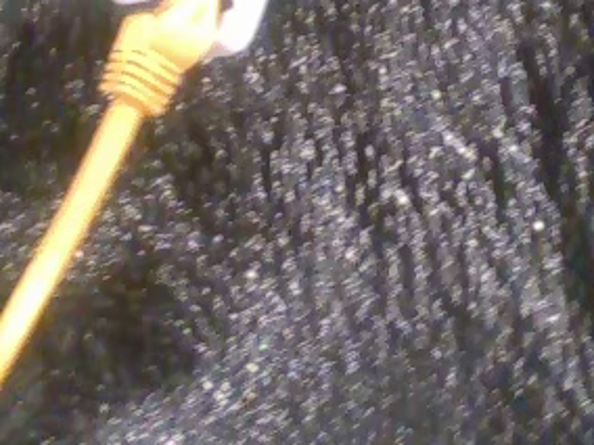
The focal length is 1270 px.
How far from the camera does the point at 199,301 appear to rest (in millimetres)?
544

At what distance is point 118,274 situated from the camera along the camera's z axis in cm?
53.7

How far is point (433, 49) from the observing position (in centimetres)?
57.9

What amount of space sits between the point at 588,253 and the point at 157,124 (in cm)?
20.7

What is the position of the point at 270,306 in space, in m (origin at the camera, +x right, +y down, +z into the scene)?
(-0.011, 0.036, 0.551)

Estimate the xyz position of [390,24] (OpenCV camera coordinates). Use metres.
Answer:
(0.042, -0.091, 0.575)

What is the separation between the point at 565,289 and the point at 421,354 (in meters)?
0.076

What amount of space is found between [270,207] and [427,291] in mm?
80

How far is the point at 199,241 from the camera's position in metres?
0.547

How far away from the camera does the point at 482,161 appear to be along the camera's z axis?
1.903ft

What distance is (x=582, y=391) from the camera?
0.578 m

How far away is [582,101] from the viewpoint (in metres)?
0.595

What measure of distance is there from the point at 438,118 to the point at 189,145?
0.115 m

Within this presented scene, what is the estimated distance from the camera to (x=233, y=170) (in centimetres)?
55.3

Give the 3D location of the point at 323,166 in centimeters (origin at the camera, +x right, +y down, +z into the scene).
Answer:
(1.2, -2.5, 56.3)

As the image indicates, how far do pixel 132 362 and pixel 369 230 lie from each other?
117mm

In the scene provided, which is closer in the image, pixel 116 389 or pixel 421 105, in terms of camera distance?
pixel 116 389

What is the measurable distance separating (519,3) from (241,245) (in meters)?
0.176

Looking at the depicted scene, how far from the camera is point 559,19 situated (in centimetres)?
59.6
